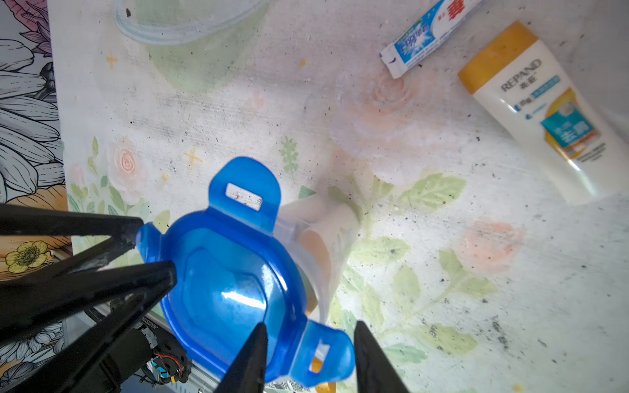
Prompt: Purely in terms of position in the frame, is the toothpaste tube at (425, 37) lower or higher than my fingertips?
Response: Higher.

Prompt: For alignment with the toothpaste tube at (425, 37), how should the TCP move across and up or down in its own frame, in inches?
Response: 3.6in to the right; 4.8in up.

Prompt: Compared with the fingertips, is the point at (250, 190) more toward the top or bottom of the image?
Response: Top.

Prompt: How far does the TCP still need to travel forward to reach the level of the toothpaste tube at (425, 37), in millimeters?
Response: About 147mm.

